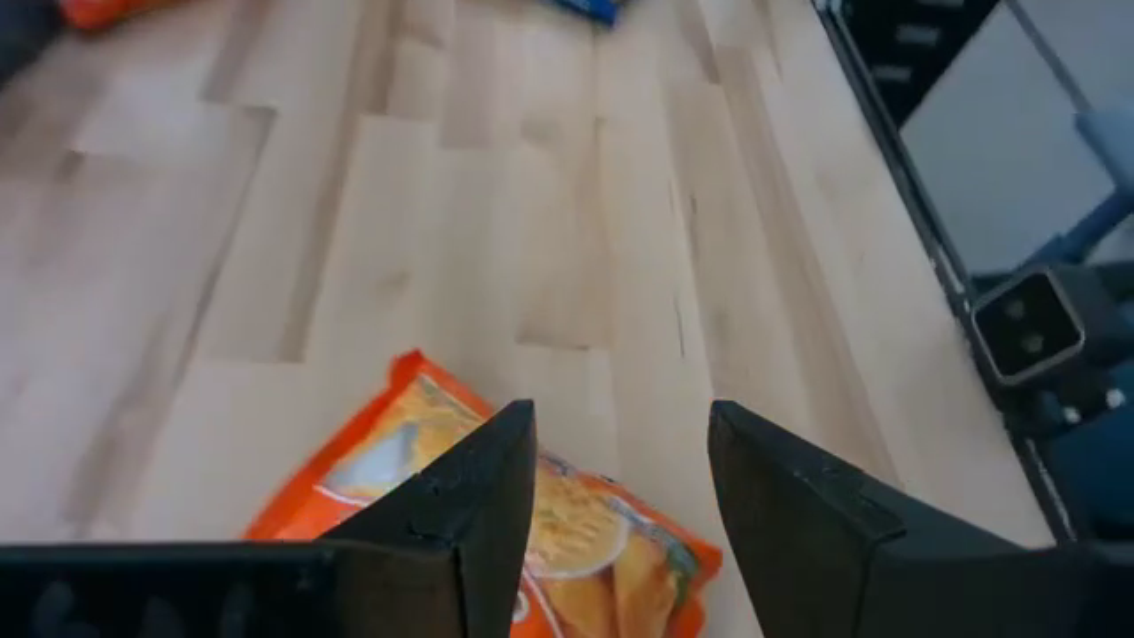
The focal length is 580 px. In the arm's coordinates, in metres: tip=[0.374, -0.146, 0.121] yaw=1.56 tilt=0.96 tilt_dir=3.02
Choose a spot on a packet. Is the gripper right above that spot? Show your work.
Packet: pixel (567, 530)
Going straight down, the gripper lands at: (560, 538)
Error right in the picture ≈ 0.002 m
Error up in the picture ≈ 0.002 m
Picture right, in the arm's axes = (cos(yaw), sin(yaw)) = (cos(1.56), sin(1.56)) = (0.011, 1.000)
Picture up, in the arm's axes = (-sin(yaw), cos(yaw)) = (-1.000, 0.011)
Move = error right × picture right + error up × picture up = 0.002 × (0.011, 1.000) + 0.002 × (-1.000, 0.011) = (-0.002, 0.002) m
Target = tip + move = (0.374, -0.146) + (-0.002, 0.002) = (0.372, -0.144) m
Distance to move = √((-0.002)² + 0.002²) = 0.003 m
Lined up (within 0.02 m)? 0.003 < 0.02, so yes
